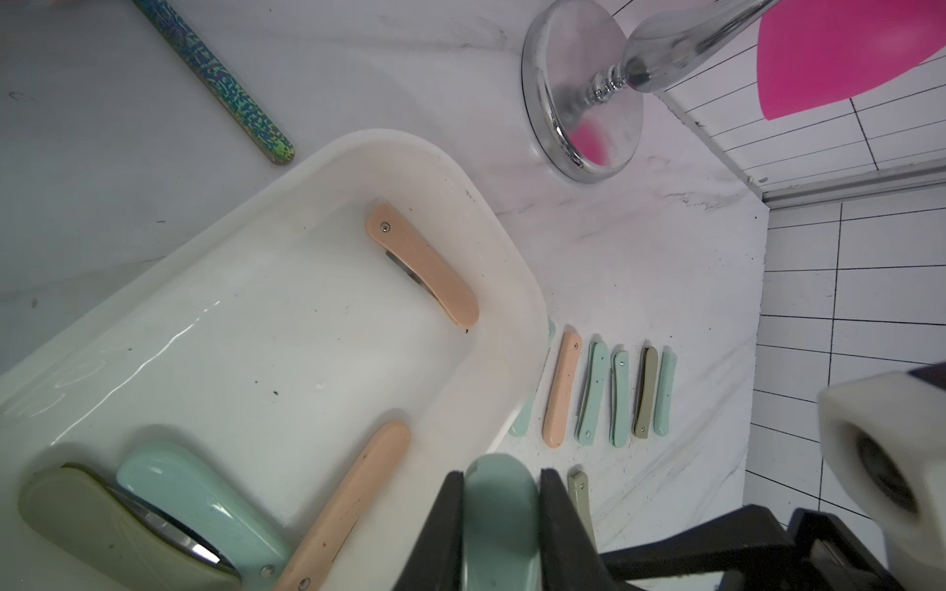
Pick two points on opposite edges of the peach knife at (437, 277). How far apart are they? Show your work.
Physical size ≈ 10.2 cm
Endpoints: (371, 210), (478, 319)
Size in the image = √((478 − 371)² + (319 − 210)²) = 153 px
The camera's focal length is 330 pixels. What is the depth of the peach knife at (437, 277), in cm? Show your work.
Distance from the camera = focal length × physical size ÷ size in the image = 330 × 10.2 ÷ 153 = 22.0 cm
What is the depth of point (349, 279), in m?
0.203
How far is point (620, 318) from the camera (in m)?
0.374
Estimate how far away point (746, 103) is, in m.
0.448
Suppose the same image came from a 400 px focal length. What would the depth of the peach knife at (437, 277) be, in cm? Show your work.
Distance from the camera = focal length × physical size ÷ size in the image = 400 × 10.2 ÷ 153 = 26.7 cm
